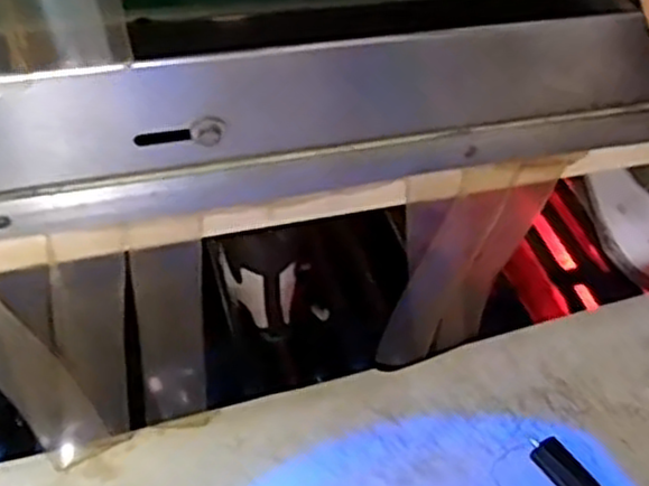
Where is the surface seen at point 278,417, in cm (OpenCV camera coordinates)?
(-3.7, 14.6, 69.5)

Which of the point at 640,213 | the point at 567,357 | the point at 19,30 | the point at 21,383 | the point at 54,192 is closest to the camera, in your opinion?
the point at 19,30

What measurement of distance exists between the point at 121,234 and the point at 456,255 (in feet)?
0.86

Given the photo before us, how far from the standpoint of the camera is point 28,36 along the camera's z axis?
0.49m

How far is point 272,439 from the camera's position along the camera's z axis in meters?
0.68

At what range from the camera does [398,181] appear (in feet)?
1.97

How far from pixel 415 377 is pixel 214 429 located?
17.7 cm

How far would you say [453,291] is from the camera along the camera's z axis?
716mm

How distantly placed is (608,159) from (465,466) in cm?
27.4

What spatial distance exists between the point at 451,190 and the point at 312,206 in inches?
4.21

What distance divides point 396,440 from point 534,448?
4.57 inches

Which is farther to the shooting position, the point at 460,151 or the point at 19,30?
the point at 460,151

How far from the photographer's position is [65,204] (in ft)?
1.80

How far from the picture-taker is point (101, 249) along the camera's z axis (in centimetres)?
57.3

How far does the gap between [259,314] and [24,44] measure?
1.174 feet

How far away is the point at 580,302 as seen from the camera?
85.1 centimetres

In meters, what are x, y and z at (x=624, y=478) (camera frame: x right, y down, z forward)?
(0.248, 0.196, 0.649)

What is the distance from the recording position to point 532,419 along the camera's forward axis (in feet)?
2.27

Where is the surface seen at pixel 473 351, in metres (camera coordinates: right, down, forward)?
(0.138, 0.101, 0.753)

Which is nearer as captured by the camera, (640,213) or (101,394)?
(101,394)

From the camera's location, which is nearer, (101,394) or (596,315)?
(101,394)

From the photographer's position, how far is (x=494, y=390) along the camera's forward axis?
28.27 inches

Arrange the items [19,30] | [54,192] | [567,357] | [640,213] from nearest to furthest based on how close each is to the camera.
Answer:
[19,30]
[54,192]
[567,357]
[640,213]
